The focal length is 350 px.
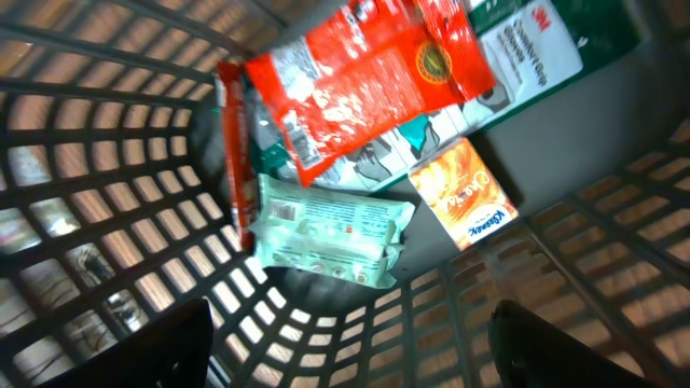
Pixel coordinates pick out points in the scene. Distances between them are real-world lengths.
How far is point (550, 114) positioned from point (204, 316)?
0.268 meters

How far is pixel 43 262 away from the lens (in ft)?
0.631

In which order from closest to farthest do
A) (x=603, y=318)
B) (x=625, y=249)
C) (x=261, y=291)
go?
(x=603, y=318) → (x=625, y=249) → (x=261, y=291)

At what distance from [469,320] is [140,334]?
192 millimetres

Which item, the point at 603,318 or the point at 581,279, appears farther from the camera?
the point at 581,279

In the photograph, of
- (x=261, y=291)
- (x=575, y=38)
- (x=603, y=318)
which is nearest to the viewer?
(x=603, y=318)

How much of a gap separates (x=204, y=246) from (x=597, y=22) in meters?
0.336

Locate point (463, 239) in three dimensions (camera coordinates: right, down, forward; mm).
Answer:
(88, 35, 269)

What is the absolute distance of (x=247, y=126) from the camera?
296 mm

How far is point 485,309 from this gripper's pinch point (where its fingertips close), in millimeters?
152

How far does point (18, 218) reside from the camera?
0.624 ft

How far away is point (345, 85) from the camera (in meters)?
0.252

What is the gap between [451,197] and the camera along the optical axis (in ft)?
0.852

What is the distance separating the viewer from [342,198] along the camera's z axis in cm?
28.9

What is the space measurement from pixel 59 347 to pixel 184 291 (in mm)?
79

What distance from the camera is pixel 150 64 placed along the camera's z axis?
8.77 inches

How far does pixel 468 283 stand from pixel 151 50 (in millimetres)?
258

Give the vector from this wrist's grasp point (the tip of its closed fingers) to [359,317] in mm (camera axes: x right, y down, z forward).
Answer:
(11, 71, 202)

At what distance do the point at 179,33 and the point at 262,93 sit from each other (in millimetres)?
75

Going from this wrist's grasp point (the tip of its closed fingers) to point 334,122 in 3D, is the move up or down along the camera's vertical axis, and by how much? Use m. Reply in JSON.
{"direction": "up", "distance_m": 0.087}

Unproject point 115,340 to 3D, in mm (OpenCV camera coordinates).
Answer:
(-136, 85, 203)

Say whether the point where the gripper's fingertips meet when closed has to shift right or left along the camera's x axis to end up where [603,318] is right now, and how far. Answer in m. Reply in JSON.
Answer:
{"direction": "right", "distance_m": 0.123}

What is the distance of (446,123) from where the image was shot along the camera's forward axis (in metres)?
0.266

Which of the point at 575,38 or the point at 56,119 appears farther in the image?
the point at 575,38

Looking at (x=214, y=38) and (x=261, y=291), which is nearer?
(x=214, y=38)

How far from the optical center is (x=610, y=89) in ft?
0.817

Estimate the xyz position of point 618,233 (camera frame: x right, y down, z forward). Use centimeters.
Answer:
(15.9, 2.3, 20.4)
